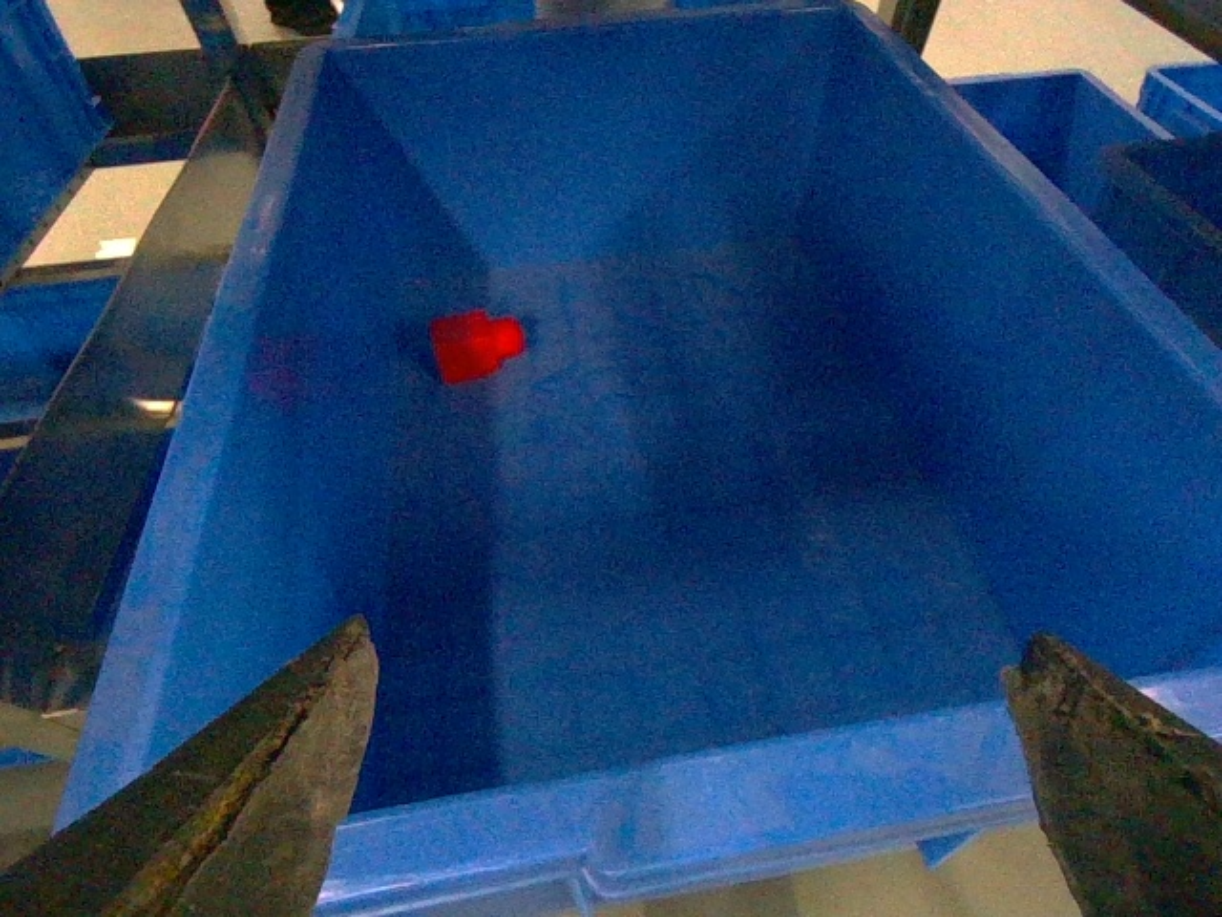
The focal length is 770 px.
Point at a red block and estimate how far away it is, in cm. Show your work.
Pixel: (476, 344)
Opposite edges: (433, 354), (523, 334)
Size in the image = √((523 − 433)² + (354 − 334)²) = 92 px
Physical size ≈ 6.1 cm
Distance = focal length × physical size ÷ size in the image = 770 × 6.1 ÷ 92 = 51.1 cm
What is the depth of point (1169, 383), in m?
0.261
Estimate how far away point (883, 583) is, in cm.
39.5
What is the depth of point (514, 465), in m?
0.460
